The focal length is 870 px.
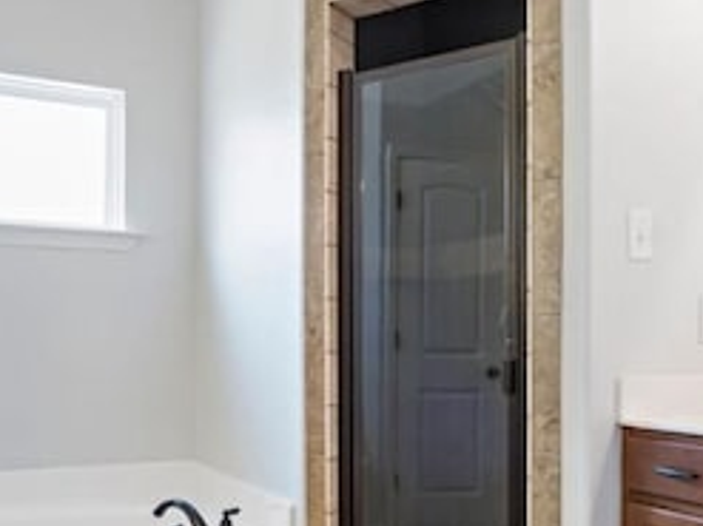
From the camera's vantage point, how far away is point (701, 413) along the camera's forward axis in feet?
7.03

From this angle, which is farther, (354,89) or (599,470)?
(354,89)

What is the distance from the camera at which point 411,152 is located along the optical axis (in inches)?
102

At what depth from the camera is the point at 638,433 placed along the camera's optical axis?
202 cm

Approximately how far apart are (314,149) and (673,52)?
39.6 inches

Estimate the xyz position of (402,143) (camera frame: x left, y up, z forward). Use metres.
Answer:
(-0.15, 0.34, 2.61)

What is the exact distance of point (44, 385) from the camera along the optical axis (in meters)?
3.34

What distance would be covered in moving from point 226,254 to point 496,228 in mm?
1245

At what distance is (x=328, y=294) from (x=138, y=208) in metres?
1.30

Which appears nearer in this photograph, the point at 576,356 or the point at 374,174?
the point at 576,356

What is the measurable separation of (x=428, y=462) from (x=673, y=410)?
2.40ft

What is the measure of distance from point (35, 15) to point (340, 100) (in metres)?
1.49

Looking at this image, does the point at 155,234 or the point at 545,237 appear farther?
the point at 155,234

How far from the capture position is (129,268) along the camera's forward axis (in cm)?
353

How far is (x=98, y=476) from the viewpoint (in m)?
3.37

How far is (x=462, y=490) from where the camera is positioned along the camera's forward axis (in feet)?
7.99

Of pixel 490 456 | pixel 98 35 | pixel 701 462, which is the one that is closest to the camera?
pixel 701 462

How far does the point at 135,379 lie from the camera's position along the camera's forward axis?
349 cm

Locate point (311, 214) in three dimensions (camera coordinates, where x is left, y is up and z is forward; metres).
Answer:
(0.11, 0.13, 2.61)

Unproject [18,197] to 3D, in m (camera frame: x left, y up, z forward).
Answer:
(1.27, 0.23, 3.43)

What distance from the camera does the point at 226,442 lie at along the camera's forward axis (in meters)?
3.22

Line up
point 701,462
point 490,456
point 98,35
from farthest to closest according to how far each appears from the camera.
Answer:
point 98,35, point 490,456, point 701,462

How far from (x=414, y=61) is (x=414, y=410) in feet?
3.40
